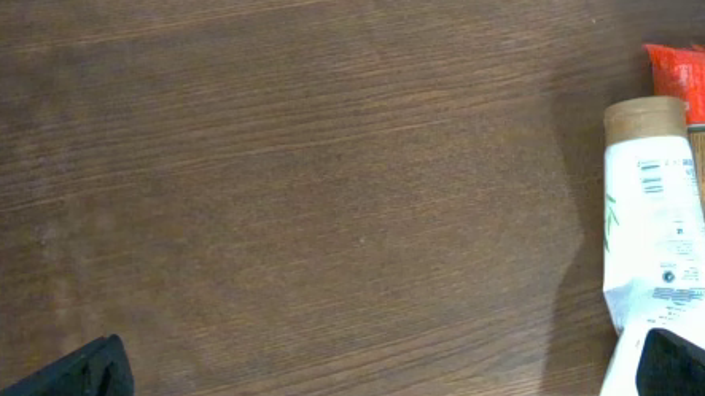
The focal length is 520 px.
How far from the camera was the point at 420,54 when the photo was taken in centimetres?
36.1

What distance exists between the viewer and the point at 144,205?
0.36 m

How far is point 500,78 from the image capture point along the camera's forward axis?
14.04 inches

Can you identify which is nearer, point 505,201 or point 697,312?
point 697,312

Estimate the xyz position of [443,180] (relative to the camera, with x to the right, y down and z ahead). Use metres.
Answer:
(0.062, -0.012, 0.349)

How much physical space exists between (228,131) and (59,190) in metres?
0.12

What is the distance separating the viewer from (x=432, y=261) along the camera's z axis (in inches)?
13.49

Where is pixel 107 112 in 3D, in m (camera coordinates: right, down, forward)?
(-0.168, -0.059, 0.365)

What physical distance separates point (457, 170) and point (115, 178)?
231mm

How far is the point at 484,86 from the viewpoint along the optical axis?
0.36 metres

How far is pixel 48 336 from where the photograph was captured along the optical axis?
34.7 centimetres

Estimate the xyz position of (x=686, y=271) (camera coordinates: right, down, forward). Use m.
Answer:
(0.198, 0.044, 0.293)

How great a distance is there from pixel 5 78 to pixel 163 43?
111mm

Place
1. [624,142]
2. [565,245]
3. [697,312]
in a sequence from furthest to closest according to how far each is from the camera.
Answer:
[565,245]
[624,142]
[697,312]

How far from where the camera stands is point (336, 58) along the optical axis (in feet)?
1.19

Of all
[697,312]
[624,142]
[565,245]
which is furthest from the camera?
[565,245]

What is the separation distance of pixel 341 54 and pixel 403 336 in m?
0.20

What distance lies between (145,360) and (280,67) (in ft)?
0.70

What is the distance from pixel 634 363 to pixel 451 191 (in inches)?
5.95

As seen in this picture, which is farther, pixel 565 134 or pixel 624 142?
pixel 565 134

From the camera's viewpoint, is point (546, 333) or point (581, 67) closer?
point (546, 333)

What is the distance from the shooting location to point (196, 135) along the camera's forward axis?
36.0cm

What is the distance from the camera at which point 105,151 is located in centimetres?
36.2
